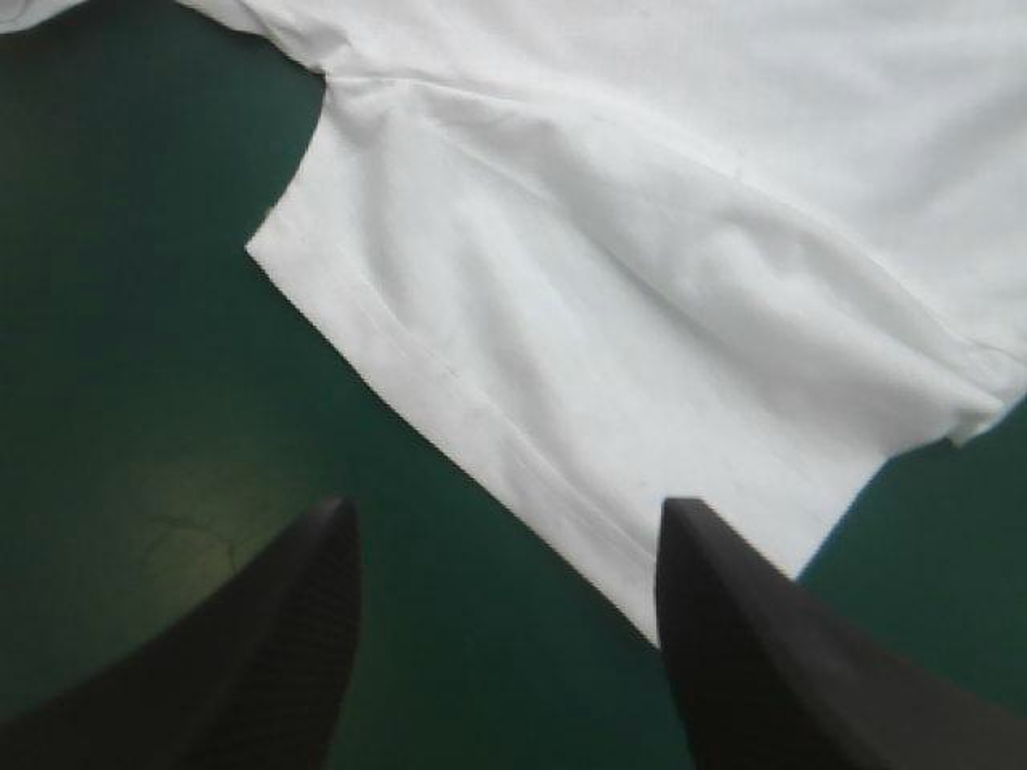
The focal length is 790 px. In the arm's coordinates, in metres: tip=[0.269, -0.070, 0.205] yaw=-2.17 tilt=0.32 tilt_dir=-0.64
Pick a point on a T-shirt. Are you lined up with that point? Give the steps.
T-shirt: pixel (644, 323)
Going straight down, the gripper lands at: (506, 435)
Offset right in the picture ≈ 0.041 m
Offset up in the picture ≈ 0.032 m
Picture right, in the arm's axes = (cos(yaw), sin(yaw)) = (cos(-2.17), sin(-2.17)) = (-0.564, -0.826)
Picture up, in the arm's axes = (-sin(yaw), cos(yaw)) = (0.826, -0.564)
Move = offset right · picture right + offset up · picture up = 0.041 · (-0.564, -0.826) + 0.032 · (0.826, -0.564) = (0.003, -0.052) m
Goal = tip + move = (0.269, -0.070) + (0.003, -0.052) = (0.272, -0.122) m
Length of the move = √(0.003² + (-0.052)²) = 0.052 m
Lined up (within 0.02 m)? 0.052 ≥ 0.02, so no
